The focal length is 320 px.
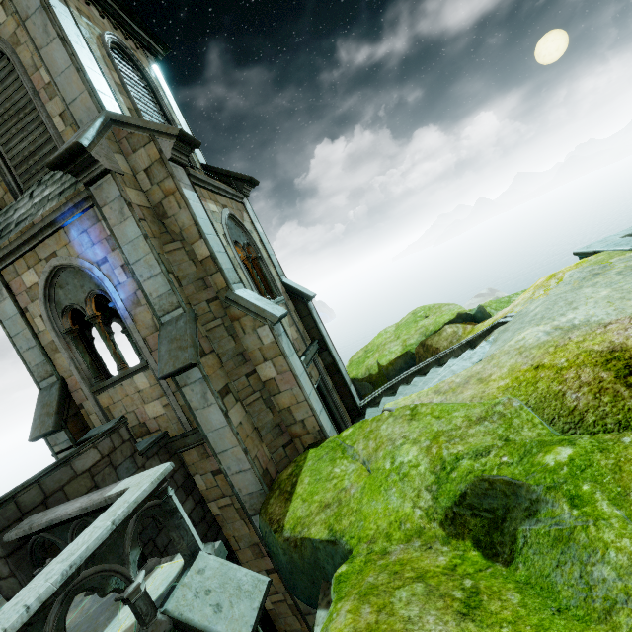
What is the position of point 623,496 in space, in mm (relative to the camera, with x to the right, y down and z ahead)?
(2588, 1516, 2658)

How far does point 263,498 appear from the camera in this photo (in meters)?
7.06

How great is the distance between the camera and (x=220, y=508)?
7961 millimetres

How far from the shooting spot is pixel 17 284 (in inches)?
310

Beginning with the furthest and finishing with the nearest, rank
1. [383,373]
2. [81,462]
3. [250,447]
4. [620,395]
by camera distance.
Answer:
[383,373] → [250,447] → [81,462] → [620,395]

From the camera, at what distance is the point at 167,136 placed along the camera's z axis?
7266mm

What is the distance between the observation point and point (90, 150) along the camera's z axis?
639cm

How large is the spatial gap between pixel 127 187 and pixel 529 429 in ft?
28.9

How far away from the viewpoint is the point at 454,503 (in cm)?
383

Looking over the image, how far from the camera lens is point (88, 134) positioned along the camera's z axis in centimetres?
641

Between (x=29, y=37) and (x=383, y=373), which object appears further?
(x=383, y=373)

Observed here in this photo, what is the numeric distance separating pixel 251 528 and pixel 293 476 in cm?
259

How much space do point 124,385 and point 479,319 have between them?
10.7m

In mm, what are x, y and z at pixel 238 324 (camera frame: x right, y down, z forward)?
(-1910, 207, 7785)

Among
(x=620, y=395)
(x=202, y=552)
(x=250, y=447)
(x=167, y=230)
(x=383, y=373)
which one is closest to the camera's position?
(x=620, y=395)

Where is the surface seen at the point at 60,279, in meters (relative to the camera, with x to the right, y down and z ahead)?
(-6.25, -0.88, 7.73)

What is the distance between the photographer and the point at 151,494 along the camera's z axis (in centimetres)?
385

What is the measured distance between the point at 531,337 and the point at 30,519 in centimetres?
840

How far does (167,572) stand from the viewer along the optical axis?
13.4 feet

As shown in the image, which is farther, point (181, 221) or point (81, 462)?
point (181, 221)

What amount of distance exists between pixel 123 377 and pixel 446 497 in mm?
7409

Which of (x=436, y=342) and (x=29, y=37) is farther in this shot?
(x=436, y=342)

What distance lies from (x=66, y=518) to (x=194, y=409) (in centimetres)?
292
